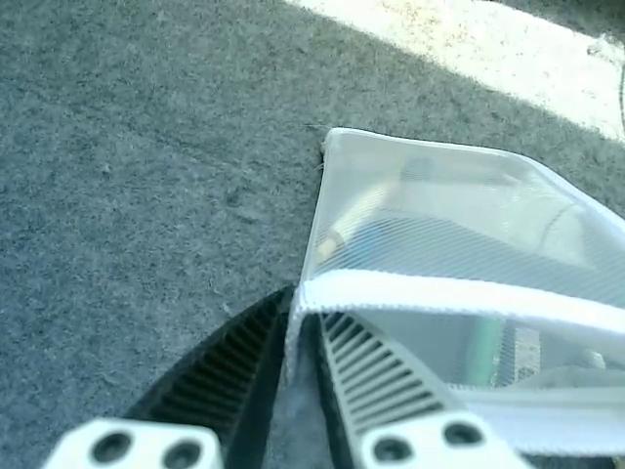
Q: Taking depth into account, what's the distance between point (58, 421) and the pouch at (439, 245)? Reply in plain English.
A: The actual distance between point (58, 421) and the pouch at (439, 245) is close to 25.0 centimetres.
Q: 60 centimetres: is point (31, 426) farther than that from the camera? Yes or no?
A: No
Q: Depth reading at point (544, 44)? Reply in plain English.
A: From the lens, point (544, 44) is about 30.8 centimetres away.
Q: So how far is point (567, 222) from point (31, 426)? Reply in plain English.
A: As the crow flies, point (567, 222) to point (31, 426) is 34.6 centimetres.
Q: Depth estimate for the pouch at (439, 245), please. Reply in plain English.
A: The distance from the camera to the pouch at (439, 245) comes out to 26.9 centimetres.
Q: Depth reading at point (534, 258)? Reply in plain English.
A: The range from the camera to point (534, 258) is 27.0 centimetres.
